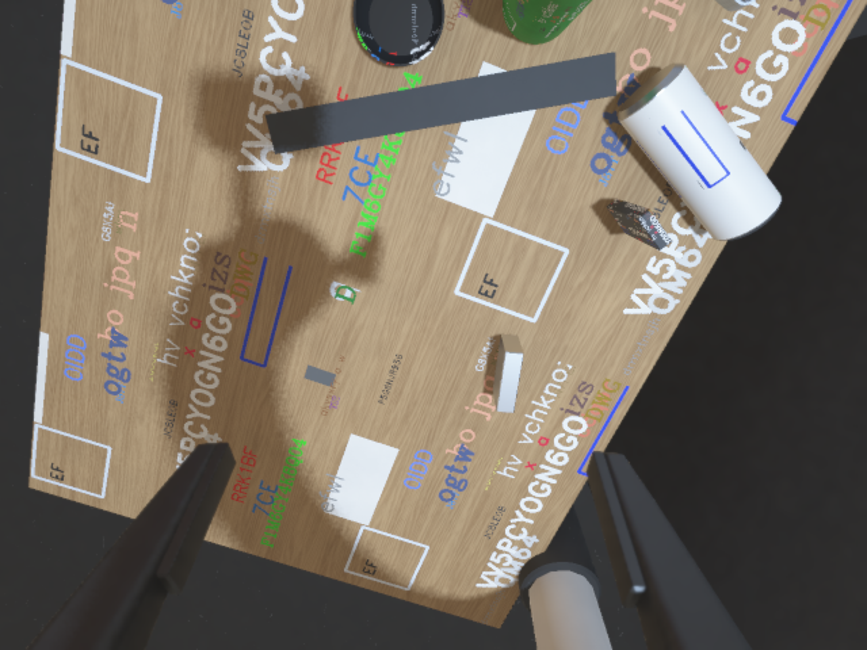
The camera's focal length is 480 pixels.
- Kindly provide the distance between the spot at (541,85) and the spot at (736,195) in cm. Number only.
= 17
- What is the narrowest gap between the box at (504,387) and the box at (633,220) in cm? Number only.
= 13
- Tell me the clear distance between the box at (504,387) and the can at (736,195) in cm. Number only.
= 17
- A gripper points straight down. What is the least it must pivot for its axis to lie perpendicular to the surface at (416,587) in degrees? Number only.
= 0
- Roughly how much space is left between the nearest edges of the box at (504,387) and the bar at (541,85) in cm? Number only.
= 19
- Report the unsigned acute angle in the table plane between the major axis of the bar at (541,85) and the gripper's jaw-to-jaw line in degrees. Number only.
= 10
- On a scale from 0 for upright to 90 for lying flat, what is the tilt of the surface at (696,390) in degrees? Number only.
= 0
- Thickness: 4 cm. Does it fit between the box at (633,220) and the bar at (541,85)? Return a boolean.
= true
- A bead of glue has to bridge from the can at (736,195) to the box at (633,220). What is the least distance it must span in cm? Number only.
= 3
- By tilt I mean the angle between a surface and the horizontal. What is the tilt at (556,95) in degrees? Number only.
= 0
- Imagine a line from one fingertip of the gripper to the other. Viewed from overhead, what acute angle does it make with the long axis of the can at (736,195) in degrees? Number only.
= 45
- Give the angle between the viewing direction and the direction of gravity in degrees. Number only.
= 20
